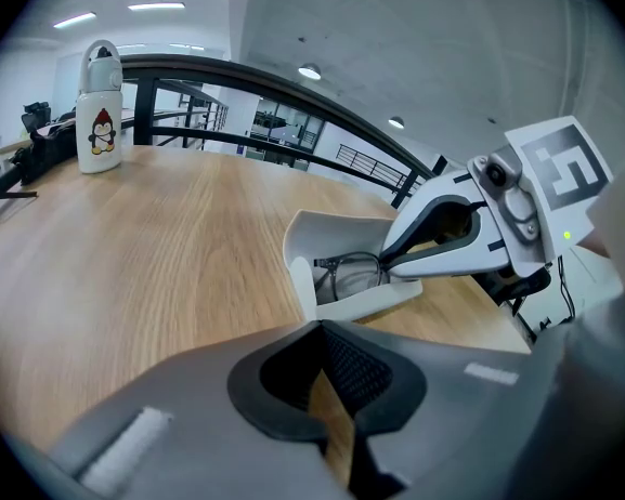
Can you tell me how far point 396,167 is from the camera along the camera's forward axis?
4848 millimetres

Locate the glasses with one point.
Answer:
(347, 273)

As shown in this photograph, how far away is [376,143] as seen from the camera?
65.7 cm

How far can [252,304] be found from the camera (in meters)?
0.12

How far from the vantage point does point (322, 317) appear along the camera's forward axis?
128 millimetres

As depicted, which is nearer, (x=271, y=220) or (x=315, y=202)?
(x=271, y=220)

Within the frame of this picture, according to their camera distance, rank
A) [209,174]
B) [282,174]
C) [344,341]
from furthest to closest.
1. [282,174]
2. [209,174]
3. [344,341]

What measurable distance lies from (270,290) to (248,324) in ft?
0.11

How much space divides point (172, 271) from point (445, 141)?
5.78 meters

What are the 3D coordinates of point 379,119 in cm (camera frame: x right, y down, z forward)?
(219.7, -428.7, 418.2)

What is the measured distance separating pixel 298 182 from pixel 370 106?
6.07 m

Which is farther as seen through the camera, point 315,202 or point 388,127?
point 388,127

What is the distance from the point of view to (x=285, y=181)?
13.45 inches

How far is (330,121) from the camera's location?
0.53 m

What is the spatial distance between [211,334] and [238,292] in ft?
0.12

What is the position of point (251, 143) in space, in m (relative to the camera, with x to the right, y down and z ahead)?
(-0.223, -0.383, 0.505)

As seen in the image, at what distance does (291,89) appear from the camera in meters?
0.39

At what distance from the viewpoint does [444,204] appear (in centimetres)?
11.5
